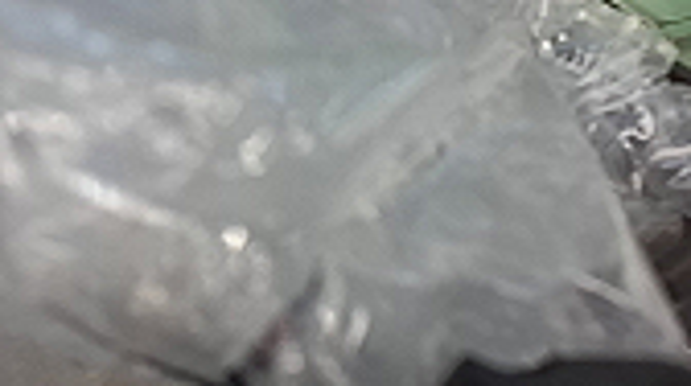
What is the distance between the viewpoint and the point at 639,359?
86 millimetres

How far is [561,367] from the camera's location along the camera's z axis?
0.08m
